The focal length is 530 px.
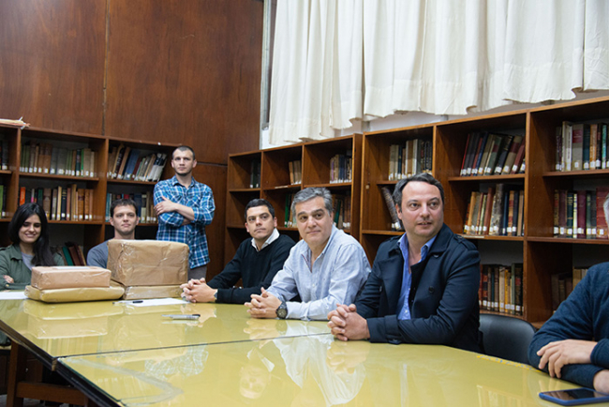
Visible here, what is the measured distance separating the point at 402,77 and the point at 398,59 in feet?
0.59

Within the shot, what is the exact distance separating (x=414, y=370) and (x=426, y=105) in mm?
2761

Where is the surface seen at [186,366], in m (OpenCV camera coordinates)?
(-0.33, 0.45, 1.47)

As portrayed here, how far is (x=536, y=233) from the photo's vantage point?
3.01 m

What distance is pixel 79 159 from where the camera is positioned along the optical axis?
4715mm

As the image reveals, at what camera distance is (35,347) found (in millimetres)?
1684

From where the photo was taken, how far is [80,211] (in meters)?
4.68

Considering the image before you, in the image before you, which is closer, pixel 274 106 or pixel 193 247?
pixel 193 247

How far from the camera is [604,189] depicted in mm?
2881

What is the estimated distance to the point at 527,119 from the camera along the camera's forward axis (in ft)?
9.81

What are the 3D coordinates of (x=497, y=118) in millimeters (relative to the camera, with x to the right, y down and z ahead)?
(1162, -509, 3178)

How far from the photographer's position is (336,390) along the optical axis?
128 cm

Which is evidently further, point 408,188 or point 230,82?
point 230,82

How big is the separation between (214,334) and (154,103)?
387 centimetres

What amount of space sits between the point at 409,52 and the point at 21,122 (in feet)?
10.2

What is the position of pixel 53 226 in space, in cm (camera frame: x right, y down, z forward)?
(-227, 21, 480)

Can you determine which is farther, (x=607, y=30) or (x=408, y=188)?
(x=607, y=30)

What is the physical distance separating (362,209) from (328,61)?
1.61 m

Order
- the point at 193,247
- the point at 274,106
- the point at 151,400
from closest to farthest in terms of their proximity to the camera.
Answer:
the point at 151,400 → the point at 193,247 → the point at 274,106

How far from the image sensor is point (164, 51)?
5.39 metres

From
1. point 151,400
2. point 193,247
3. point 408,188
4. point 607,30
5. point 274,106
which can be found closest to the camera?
point 151,400

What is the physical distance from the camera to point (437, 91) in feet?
12.3

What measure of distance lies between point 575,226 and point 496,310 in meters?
0.71
